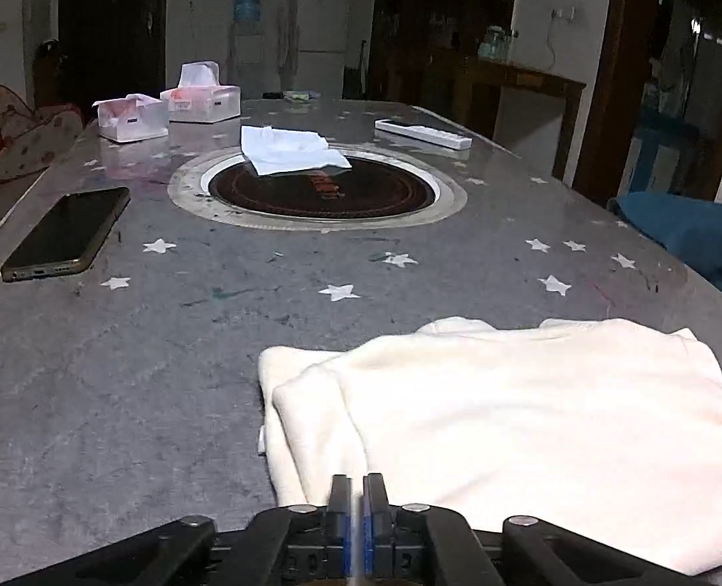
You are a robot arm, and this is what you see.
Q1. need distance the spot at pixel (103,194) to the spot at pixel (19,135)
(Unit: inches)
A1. Around 125.6 in.

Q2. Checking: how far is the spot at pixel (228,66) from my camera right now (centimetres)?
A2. Around 431.6 cm.

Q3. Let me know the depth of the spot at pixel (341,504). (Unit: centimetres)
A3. Around 11.9 cm.

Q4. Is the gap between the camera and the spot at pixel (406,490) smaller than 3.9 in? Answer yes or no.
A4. No.

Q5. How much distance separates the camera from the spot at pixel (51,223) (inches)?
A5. Around 14.5 in.

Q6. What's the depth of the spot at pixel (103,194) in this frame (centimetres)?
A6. Around 42.8 cm.

